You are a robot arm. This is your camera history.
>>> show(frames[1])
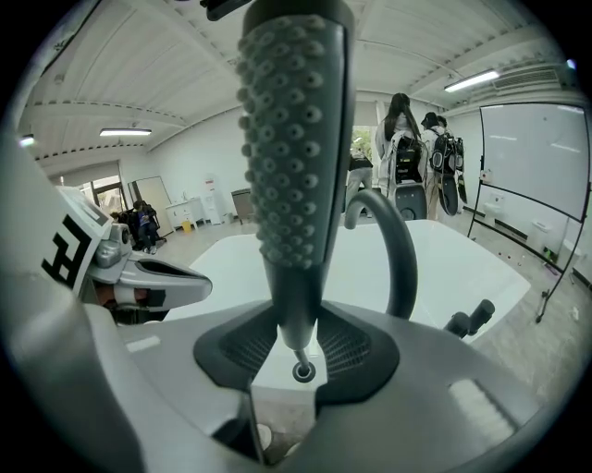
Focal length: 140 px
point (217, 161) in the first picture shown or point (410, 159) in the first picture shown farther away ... Point (217, 161) in the first picture shown.
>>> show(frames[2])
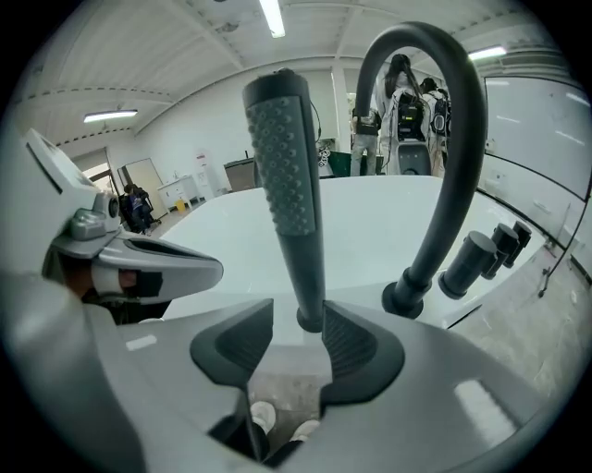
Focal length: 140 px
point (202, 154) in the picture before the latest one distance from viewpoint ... 276.4 cm.
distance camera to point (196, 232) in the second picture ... 46.7 cm.
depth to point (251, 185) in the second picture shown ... 263.9 cm.
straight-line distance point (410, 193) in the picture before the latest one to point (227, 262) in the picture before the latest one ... 138.9 cm.
